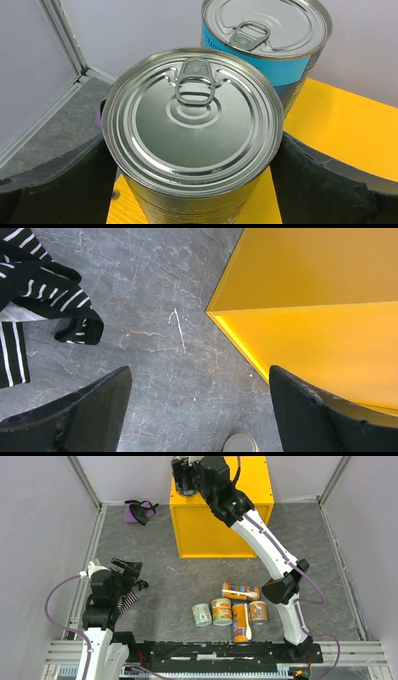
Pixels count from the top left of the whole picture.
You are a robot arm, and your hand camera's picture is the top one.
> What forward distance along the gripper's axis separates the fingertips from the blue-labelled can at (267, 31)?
The along-axis distance from the fingertips to the blue-labelled can at (267, 31) works out to 0.061 m.
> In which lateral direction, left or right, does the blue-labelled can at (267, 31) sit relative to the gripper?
The side of the gripper that the blue-labelled can at (267, 31) is on is the right.
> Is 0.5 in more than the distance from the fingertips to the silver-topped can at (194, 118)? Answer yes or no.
no
